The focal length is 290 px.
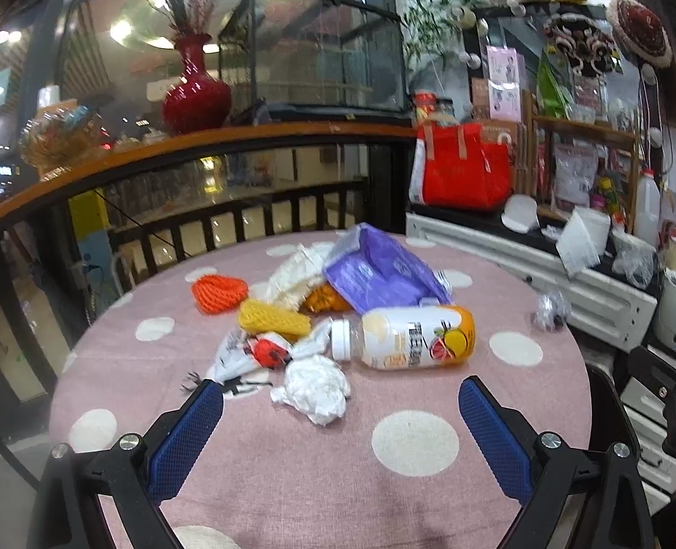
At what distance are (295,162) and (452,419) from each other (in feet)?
4.372

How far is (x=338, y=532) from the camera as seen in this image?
133 millimetres

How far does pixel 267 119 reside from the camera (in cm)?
62.9

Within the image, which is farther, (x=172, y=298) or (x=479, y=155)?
(x=479, y=155)

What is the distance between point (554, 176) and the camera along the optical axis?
2.403ft

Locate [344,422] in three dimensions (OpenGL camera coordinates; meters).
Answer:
(0.006, -0.123, -0.223)

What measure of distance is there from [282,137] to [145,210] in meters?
0.782

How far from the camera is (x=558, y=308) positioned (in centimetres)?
29.9

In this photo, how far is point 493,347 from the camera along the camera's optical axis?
29.9 centimetres

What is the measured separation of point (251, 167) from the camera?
1226 mm

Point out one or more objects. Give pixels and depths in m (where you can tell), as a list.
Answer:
- yellow foam net [274,317]
- juice bottle [408,338]: 0.252 m
- round table [322,493]: 0.162 m
- crumpled white tissue [315,390]: 0.218 m
- orange foam net [220,292]
- purple plastic bag [379,273]: 0.372 m

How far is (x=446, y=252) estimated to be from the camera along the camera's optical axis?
58.9 centimetres

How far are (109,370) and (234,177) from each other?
108.6 centimetres

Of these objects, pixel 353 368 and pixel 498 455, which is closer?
pixel 498 455

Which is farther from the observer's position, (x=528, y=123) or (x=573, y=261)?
(x=528, y=123)

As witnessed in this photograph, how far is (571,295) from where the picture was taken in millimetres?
519

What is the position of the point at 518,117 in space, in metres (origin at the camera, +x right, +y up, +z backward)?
(0.584, 0.529, -0.723)

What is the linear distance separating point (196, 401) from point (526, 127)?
109.8cm
